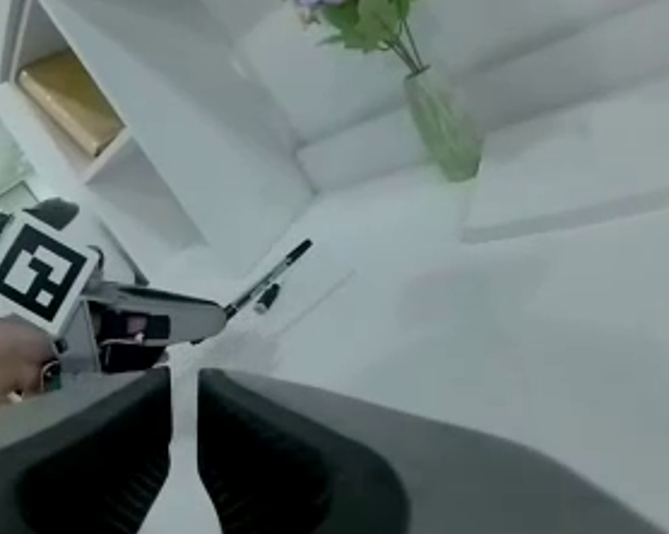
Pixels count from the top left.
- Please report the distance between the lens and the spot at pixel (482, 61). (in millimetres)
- 421 millimetres.
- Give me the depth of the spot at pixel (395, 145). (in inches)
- 20.7 inches.
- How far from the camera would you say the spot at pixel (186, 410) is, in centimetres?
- 32.8 centimetres.
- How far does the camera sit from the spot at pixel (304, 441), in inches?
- 2.9 inches.
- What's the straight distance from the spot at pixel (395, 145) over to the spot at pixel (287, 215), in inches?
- 7.8 inches.
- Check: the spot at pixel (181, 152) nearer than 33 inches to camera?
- Yes.
